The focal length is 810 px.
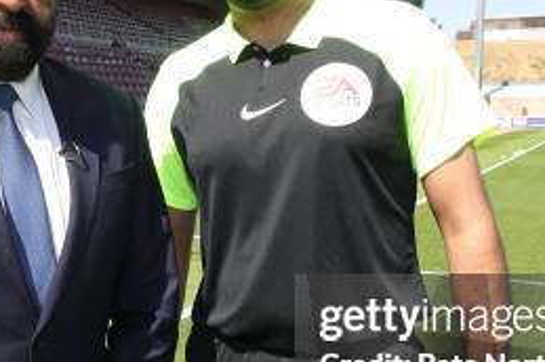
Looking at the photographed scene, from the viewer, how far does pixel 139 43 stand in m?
33.7

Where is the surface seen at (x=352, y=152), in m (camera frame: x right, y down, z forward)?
(0.17, -0.06, 1.76)

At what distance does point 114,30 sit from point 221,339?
3178 cm

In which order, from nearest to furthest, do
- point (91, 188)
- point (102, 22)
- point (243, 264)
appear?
point (91, 188), point (243, 264), point (102, 22)

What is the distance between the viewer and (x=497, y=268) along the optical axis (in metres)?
1.75

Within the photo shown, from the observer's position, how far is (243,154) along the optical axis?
5.92 ft

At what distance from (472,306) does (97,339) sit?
786 millimetres

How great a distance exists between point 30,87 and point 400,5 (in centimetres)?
85

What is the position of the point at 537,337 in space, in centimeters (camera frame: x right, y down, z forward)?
(74, 45, 238)

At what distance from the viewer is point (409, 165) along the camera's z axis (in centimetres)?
185

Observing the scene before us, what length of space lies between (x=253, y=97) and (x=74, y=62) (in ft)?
86.9

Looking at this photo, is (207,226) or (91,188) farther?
(207,226)

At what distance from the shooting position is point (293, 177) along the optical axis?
1.77 meters

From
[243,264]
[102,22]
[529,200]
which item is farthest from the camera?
[102,22]

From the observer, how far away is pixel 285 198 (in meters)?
1.78

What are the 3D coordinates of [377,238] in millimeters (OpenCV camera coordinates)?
(227, 127, 1807)

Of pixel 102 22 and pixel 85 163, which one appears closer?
pixel 85 163

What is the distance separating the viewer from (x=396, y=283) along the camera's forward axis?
1.82 m

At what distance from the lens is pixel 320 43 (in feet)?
6.14

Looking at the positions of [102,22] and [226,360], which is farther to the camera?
[102,22]

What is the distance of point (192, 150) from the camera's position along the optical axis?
188 cm

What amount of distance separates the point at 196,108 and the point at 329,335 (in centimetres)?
61

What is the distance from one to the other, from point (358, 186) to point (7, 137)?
0.75 metres
